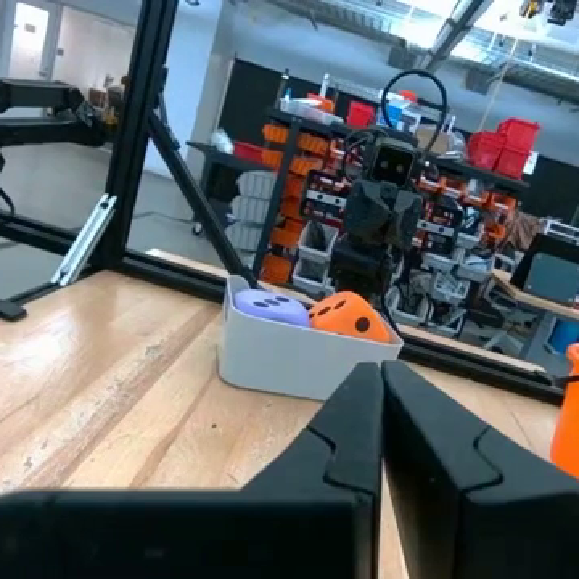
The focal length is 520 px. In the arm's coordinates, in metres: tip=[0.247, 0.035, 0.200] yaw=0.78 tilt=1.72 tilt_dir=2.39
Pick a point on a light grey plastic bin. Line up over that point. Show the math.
Light grey plastic bin: pixel (280, 359)
Where the gripper would land: below the picture
Gap right in the picture ≈ -0.020 m
Gap up in the picture ≈ 0.404 m
Picture right, in the arm's axes = (cos(yaw), sin(yaw)) = (cos(0.78), sin(0.78)) = (0.711, 0.703)
Picture up, in the arm's axes = (-sin(yaw), cos(yaw)) = (-0.703, 0.711)
Move = gap right · picture right + gap up · picture up = -0.020 · (0.711, 0.703) + 0.404 · (-0.703, 0.711) = (-0.298, 0.273) m
Target = tip + move = (0.247, 0.035) + (-0.298, 0.273) = (-0.051, 0.308) m
Distance to move = √((-0.298)² + 0.273²) = 0.404 m
Lined up already (within 0.02 m)? 0.404 ≥ 0.02, so no
